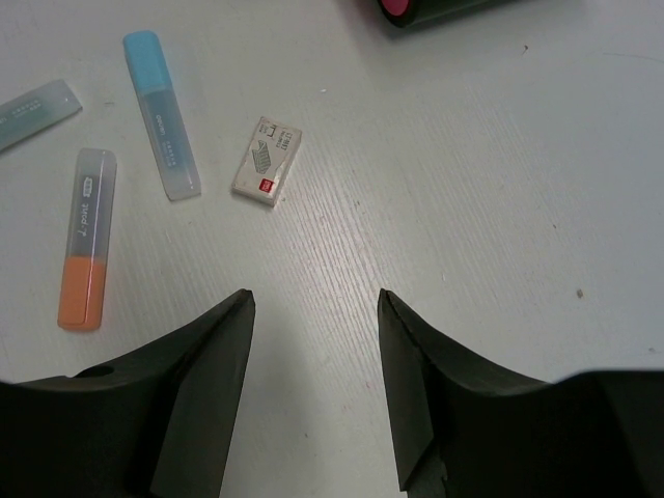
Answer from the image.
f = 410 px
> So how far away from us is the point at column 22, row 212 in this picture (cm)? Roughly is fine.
26 centimeters.
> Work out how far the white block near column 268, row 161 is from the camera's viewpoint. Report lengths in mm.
I'd estimate 276 millimeters.
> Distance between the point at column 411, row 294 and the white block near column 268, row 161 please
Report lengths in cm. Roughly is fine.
Looks like 14 centimeters.
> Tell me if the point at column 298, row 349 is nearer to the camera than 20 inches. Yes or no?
yes
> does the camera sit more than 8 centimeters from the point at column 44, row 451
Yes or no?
no
